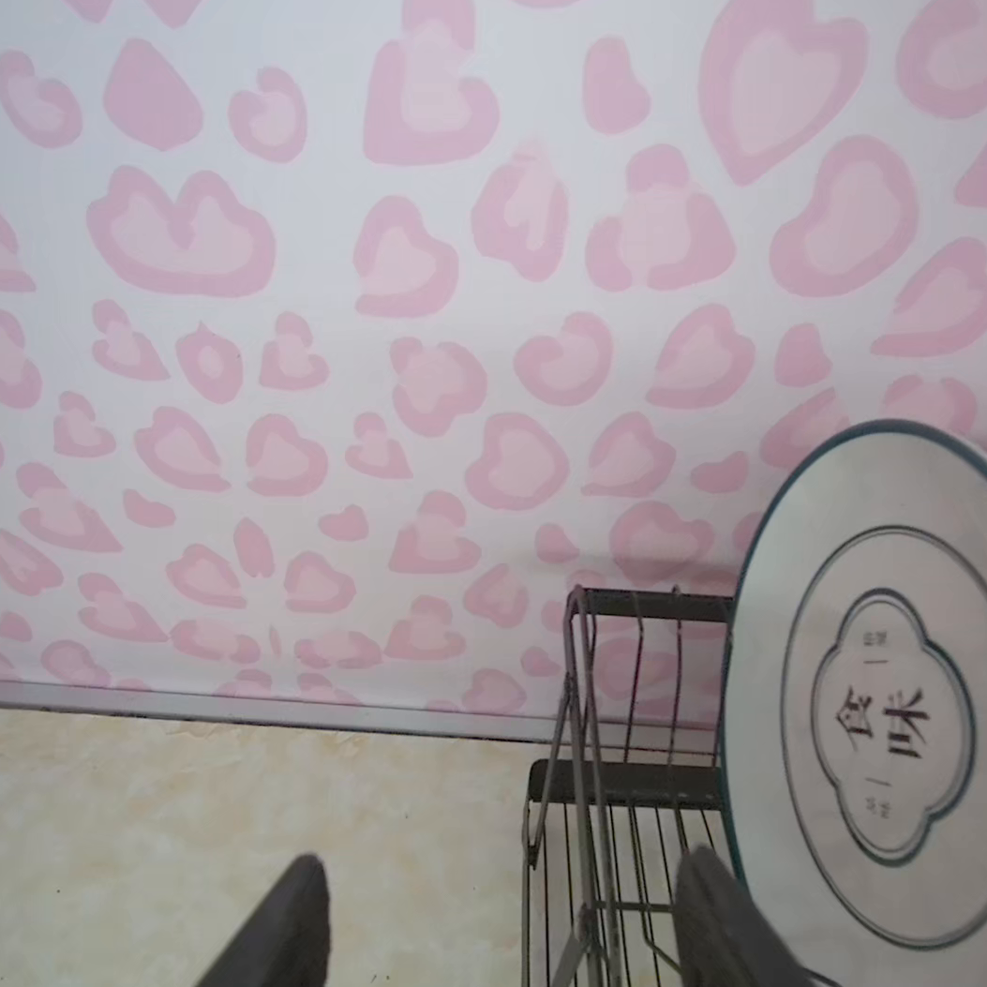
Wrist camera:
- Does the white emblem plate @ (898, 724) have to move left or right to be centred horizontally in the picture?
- Left.
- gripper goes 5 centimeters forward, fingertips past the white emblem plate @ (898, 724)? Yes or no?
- No.
